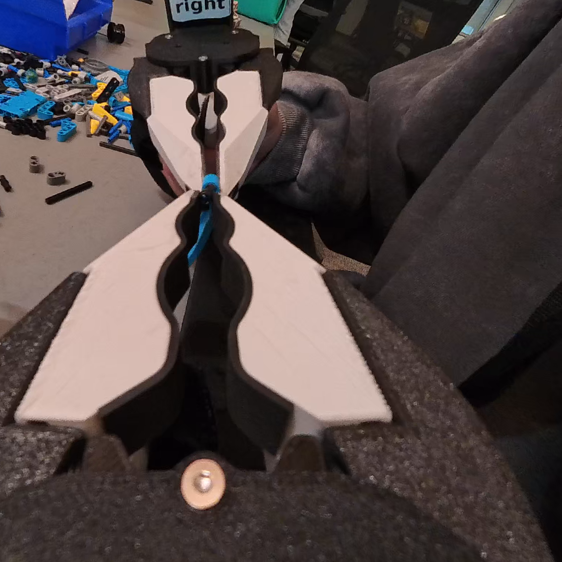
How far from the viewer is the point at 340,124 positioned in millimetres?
343

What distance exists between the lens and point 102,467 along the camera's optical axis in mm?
56

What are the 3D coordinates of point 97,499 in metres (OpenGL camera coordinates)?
(-0.024, -0.028, -0.050)

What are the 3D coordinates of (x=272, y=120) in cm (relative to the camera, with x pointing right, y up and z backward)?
(-0.8, 11.8, -27.5)

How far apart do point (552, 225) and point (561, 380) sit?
65 millimetres

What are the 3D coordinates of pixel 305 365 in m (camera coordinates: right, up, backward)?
(0.003, -0.015, -0.077)

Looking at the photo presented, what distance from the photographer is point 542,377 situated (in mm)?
195

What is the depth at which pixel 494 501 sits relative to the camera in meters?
0.064

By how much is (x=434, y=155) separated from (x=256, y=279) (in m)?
0.272

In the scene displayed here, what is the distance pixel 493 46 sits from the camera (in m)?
0.268

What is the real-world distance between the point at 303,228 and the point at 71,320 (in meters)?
0.298

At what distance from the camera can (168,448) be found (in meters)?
0.184

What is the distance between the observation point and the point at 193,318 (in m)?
0.238

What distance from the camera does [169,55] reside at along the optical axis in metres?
0.212

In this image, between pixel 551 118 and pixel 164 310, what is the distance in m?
0.206

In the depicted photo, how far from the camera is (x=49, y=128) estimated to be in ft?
1.100
